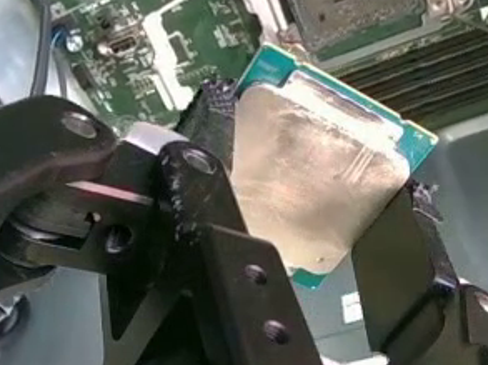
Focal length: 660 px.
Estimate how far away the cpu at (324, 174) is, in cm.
14.8
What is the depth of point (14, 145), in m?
0.09
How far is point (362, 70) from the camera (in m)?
0.33
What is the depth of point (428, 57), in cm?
32.0
